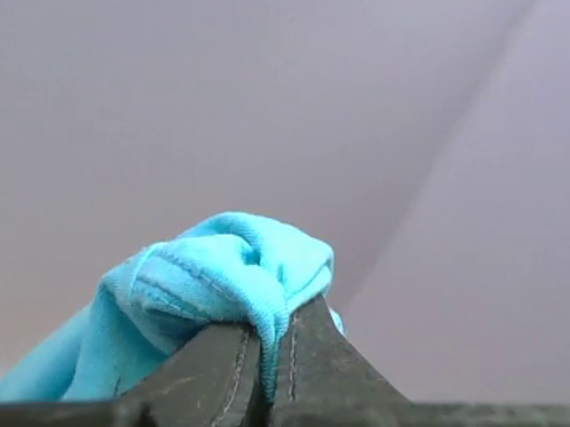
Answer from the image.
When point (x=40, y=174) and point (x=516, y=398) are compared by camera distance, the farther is point (x=516, y=398).
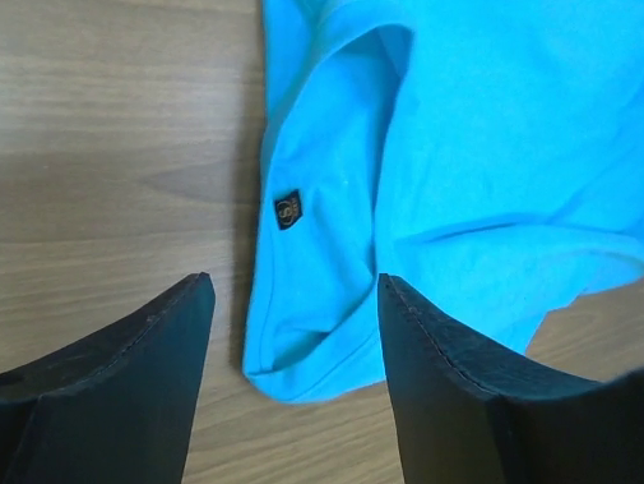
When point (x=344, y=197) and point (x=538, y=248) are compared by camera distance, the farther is point (x=538, y=248).
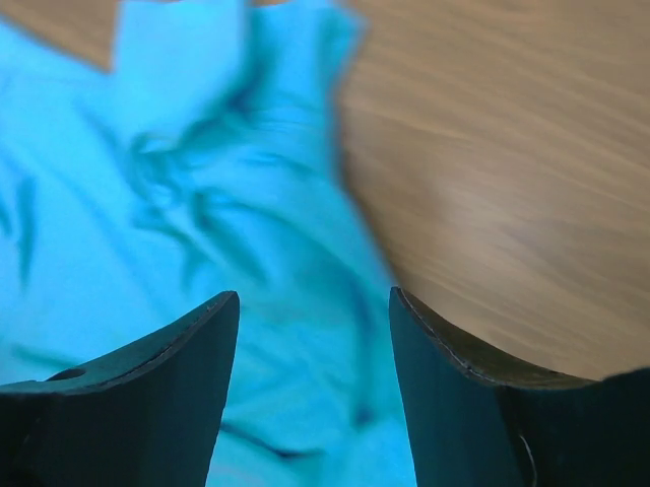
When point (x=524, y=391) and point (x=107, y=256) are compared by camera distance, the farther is point (x=107, y=256).
